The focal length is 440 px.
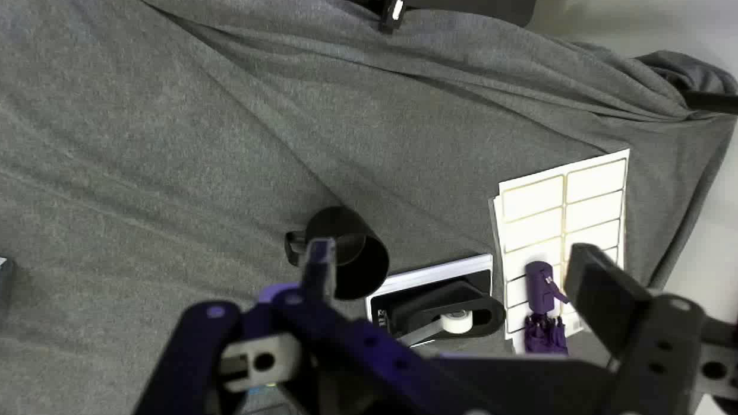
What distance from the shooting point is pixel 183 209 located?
49.1 centimetres

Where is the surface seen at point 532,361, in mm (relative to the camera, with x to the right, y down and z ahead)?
(36, 34, 95)

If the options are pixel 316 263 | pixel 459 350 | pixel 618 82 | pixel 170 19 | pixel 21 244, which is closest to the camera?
pixel 316 263

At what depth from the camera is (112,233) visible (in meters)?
0.48

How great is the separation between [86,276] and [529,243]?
56.5 cm

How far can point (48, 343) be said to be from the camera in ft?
1.65

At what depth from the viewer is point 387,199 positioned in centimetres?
55.0

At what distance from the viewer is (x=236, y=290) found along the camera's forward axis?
0.55 meters

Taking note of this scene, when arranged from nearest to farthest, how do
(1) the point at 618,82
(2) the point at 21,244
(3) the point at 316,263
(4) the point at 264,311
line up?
(4) the point at 264,311
(3) the point at 316,263
(2) the point at 21,244
(1) the point at 618,82

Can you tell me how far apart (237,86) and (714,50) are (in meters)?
0.65

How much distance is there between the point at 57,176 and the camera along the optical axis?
44.7cm

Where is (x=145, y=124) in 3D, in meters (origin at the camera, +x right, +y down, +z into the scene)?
(-0.229, -0.086, 0.451)

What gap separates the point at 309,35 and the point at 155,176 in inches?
8.76

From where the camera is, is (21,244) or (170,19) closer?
(170,19)

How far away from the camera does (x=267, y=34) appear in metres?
0.45

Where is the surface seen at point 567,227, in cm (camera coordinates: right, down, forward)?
(29.2, 2.9, 63.8)

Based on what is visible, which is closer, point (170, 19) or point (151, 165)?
point (170, 19)

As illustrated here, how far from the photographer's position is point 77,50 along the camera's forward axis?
1.358ft

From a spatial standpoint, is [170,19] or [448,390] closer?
[448,390]

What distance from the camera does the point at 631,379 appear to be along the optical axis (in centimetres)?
7.9

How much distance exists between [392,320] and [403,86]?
29.3 centimetres

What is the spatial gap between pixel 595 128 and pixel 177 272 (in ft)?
1.85

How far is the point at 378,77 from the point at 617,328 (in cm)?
41.3
